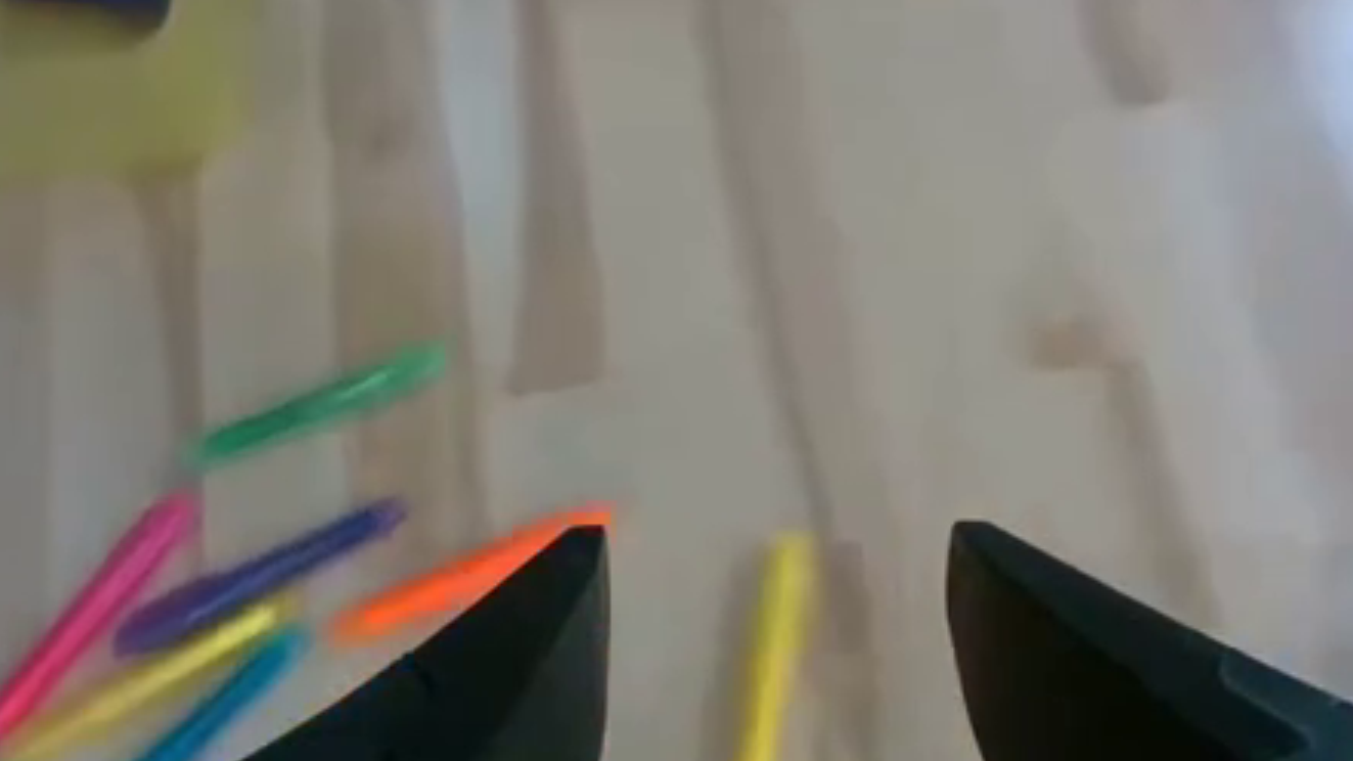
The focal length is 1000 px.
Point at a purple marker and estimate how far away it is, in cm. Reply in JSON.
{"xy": [213, 596], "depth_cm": 29.6}
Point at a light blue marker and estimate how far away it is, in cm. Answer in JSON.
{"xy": [188, 737], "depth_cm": 28.4}
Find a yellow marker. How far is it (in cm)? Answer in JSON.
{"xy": [793, 556], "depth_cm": 31.0}
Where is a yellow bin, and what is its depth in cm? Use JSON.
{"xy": [56, 96], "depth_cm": 29.9}
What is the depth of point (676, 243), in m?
0.343
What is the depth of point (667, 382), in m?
0.328
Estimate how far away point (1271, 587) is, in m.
0.316
